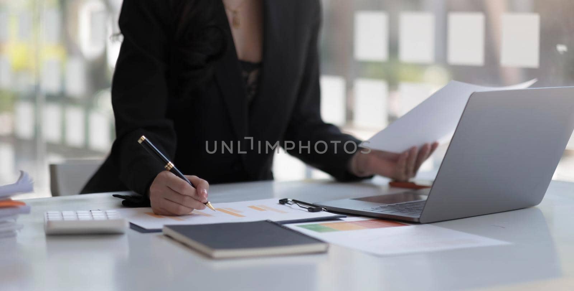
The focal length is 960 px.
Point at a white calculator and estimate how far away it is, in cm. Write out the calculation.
Position in the image: (84, 222)
Edges: (43, 222), (127, 222)
Apparent size = 127 - 43 = 84 px
Real size ≈ 10.4 cm
Depth = focal length · real size / apparent size = 960 · 10.4 / 84 = 118.9 cm
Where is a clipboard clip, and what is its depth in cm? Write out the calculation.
Position in the image: (302, 205)
Edges: (279, 199), (326, 210)
Apparent size = √((326 - 279)² + (210 - 199)²) = 48 px
Real size ≈ 7.0 cm
Depth = focal length · real size / apparent size = 960 · 7.0 / 48 = 140.0 cm
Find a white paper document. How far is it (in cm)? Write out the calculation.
Position in the image: (222, 213)
Edges: (124, 217), (335, 215)
Apparent size = √((335 - 124)² + (217 - 215)²) = 211 px
Real size ≈ 29.2 cm
Depth = focal length · real size / apparent size = 960 · 29.2 / 211 = 132.9 cm
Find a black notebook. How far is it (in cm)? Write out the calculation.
Position in the image: (244, 239)
Edges: (164, 234), (327, 244)
Apparent size = √((327 - 164)² + (244 - 234)²) = 163 px
Real size ≈ 19.0 cm
Depth = focal length · real size / apparent size = 960 · 19.0 / 163 = 111.9 cm
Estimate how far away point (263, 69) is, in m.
1.770
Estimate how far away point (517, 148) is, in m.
1.293
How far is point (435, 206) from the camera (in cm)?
125.7
